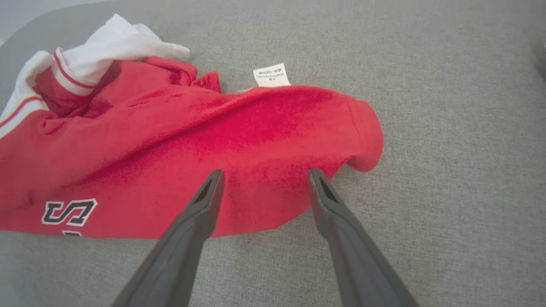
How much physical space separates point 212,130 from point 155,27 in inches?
9.10

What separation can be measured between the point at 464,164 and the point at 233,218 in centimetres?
17.6

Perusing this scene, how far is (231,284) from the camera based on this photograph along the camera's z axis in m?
0.15

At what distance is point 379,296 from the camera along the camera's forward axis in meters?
0.05

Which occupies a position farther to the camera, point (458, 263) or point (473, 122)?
point (473, 122)

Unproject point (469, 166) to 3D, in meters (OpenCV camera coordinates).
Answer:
(0.148, -0.001, 0.150)

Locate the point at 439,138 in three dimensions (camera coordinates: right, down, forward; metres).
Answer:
(0.132, -0.023, 0.160)

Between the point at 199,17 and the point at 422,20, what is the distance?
27.3 cm

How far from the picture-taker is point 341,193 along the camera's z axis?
0.507 ft

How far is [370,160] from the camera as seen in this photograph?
14.4 centimetres

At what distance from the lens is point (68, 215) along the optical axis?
0.17 meters

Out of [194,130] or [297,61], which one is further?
[297,61]

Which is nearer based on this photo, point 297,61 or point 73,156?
point 73,156

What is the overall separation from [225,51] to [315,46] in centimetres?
9.9

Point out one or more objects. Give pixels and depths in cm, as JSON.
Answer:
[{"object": "red cloth", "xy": [213, 128], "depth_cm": 15.3}]

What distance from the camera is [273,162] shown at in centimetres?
13.8

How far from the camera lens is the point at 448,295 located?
0.13 meters

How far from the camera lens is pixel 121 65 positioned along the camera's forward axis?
0.18 metres
